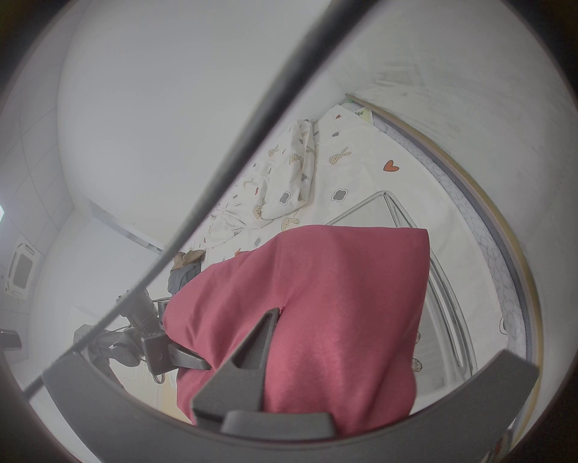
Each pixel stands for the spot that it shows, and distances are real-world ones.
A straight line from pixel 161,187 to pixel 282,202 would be one hundred forty-five centimetres long.
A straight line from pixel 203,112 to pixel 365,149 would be ninety-eight centimetres long.
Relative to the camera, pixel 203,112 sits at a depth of seventy-five centimetres.
